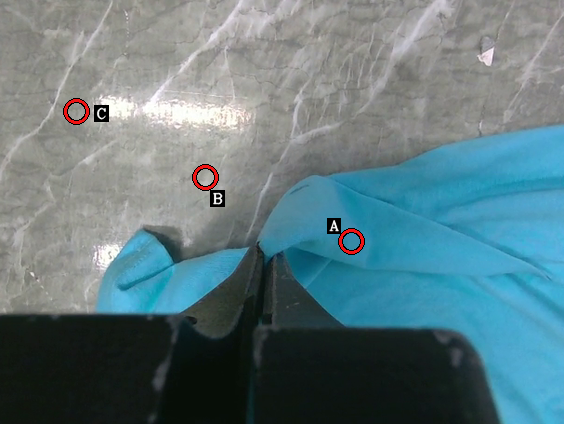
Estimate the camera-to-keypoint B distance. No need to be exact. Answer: Roughly 208 millimetres
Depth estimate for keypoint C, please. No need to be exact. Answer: Roughly 197 millimetres
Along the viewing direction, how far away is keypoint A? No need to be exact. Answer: Roughly 196 millimetres
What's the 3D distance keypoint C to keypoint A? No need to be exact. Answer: Roughly 165 millimetres
